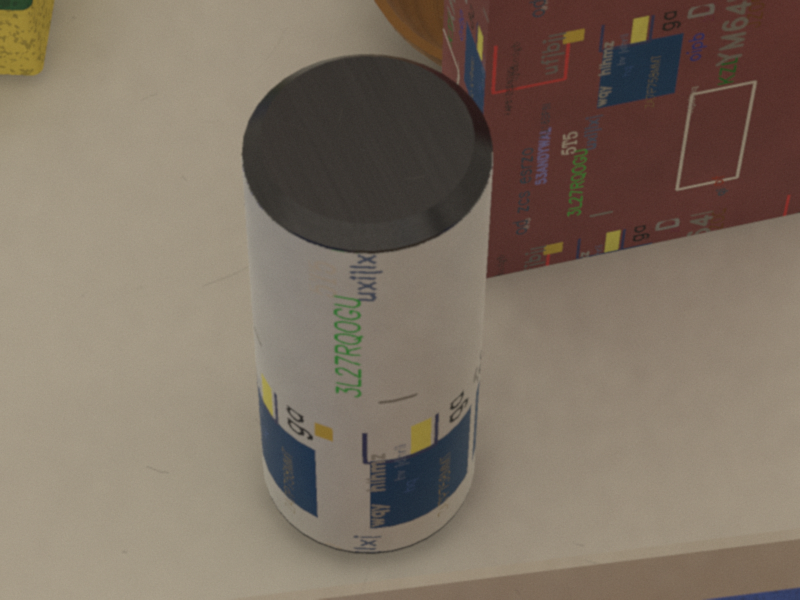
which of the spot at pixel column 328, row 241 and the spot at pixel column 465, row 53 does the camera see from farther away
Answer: the spot at pixel column 465, row 53
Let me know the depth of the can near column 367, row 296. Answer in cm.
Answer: 53.1 centimeters
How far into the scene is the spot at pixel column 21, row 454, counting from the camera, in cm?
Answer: 64.1 centimeters
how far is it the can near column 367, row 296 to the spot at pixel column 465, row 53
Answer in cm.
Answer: 11.1 centimeters
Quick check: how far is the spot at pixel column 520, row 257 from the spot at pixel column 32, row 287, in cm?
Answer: 13.0 centimeters
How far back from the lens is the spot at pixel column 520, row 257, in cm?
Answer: 66.9 centimeters
